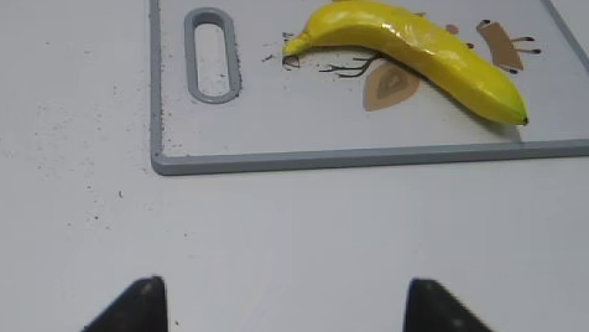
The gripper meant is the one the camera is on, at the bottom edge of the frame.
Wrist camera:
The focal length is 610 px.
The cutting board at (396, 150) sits thirty-three centimetres from the gripper's fingertips.
